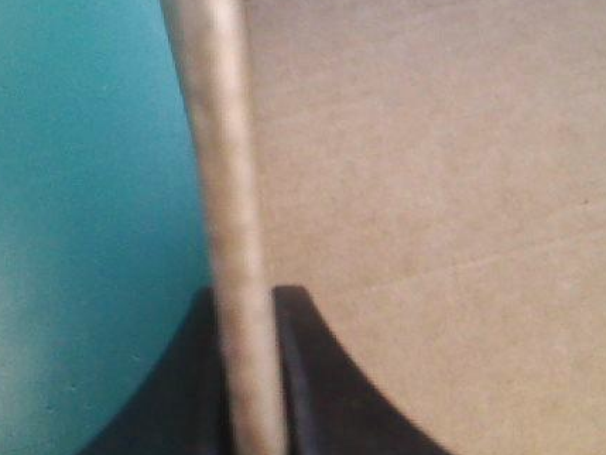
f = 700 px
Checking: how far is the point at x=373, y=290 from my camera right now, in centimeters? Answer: 20
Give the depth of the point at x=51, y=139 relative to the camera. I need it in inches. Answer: 12
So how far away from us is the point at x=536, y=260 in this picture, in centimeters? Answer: 21
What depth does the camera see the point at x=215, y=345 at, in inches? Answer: 4
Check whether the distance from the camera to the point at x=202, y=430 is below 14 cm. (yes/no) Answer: Yes.
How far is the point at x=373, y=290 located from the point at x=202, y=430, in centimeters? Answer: 13
